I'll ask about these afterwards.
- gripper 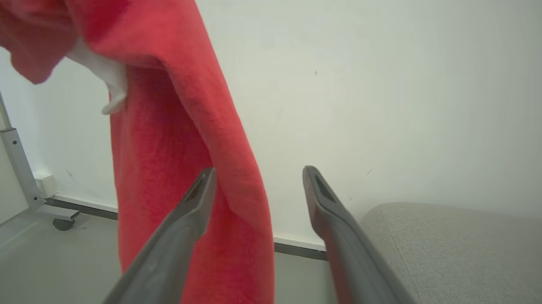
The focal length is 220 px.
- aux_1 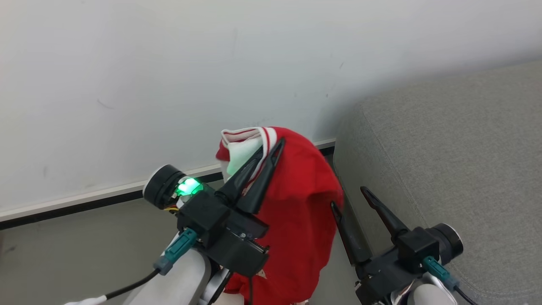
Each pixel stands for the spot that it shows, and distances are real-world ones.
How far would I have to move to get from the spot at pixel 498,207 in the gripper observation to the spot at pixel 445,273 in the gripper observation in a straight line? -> 43.0 cm
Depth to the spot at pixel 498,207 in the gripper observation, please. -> 54.1 cm
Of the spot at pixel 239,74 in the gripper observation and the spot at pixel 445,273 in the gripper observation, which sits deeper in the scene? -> the spot at pixel 239,74 in the gripper observation
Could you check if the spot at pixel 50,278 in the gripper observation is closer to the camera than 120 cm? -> yep
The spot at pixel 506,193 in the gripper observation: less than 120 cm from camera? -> yep
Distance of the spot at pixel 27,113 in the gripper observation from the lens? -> 69.8 cm
